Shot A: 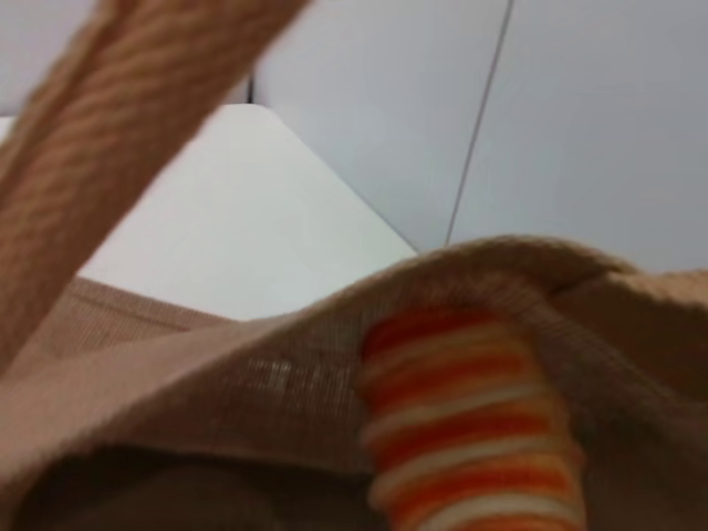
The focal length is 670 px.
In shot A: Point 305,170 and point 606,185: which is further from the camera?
Point 305,170
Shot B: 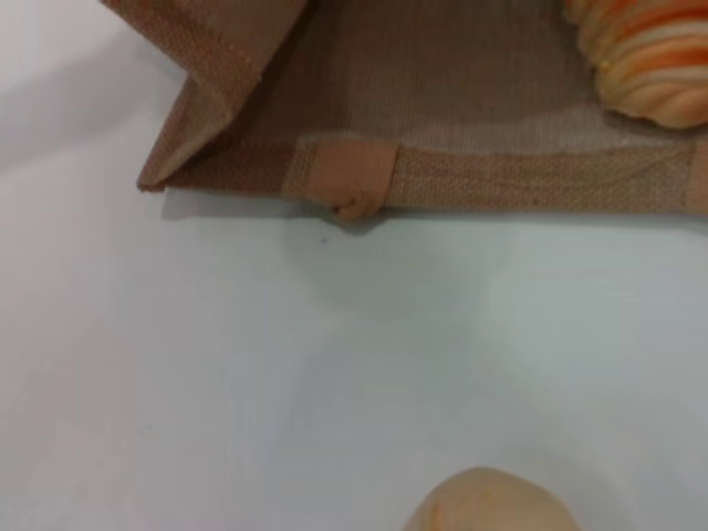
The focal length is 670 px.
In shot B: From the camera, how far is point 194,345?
29.4cm
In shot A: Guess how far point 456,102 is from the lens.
48.3cm
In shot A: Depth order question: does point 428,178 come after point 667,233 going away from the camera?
Yes
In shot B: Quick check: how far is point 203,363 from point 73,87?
20.0cm
